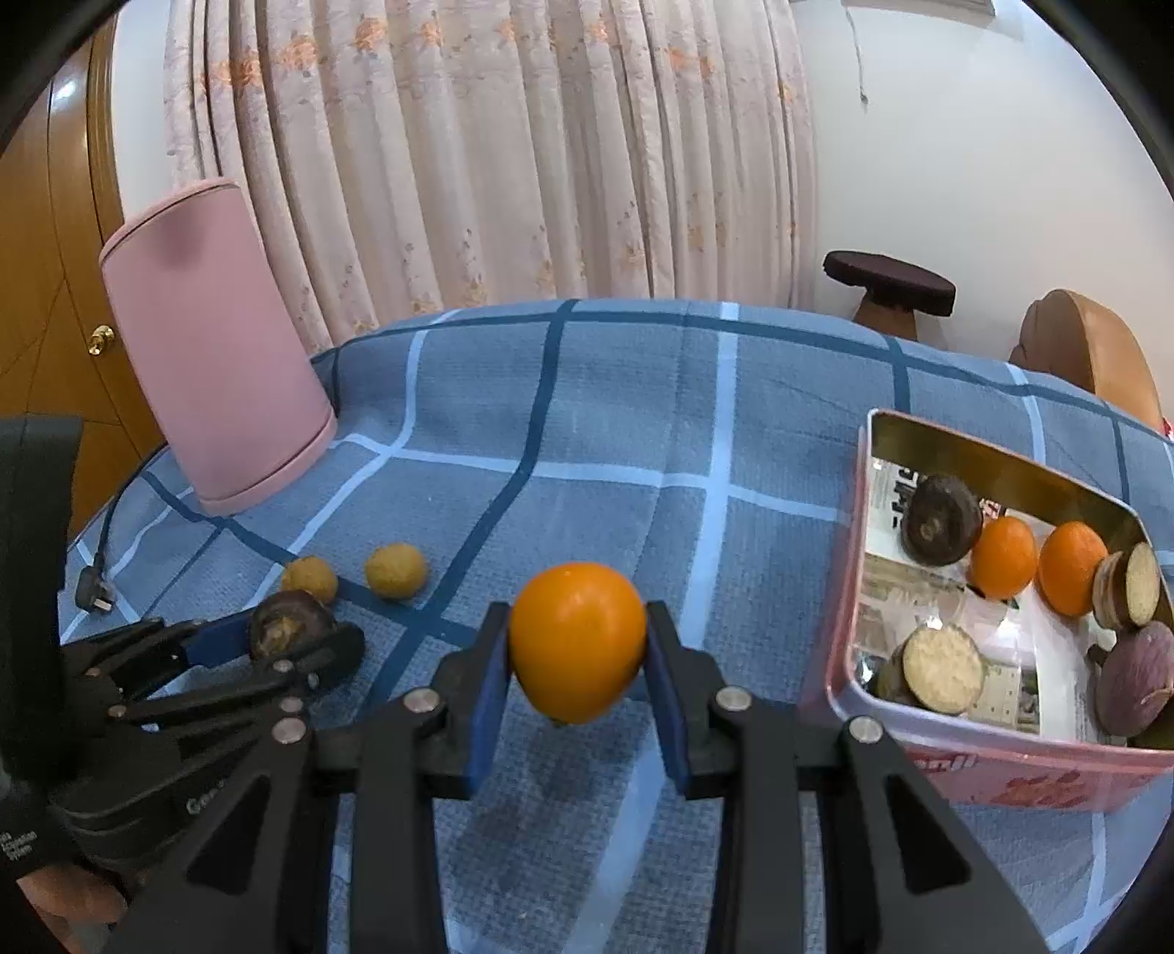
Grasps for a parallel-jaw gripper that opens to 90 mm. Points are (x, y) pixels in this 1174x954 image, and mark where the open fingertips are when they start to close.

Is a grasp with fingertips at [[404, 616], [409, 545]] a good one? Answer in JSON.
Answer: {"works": true}

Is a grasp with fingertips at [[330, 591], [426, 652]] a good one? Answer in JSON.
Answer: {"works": false, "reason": "misses"}

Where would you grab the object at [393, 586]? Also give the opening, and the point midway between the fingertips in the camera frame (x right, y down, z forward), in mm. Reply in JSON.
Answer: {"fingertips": [[355, 558], [451, 608]], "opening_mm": 66, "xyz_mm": [-78, 35, 187]}

